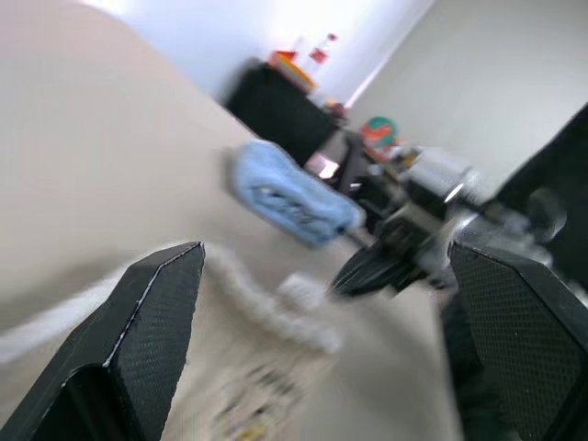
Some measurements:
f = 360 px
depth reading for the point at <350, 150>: 108 centimetres.
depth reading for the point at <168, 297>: 8 centimetres.
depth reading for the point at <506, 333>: 8 centimetres.
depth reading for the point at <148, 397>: 7 centimetres.
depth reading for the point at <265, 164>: 47 centimetres.
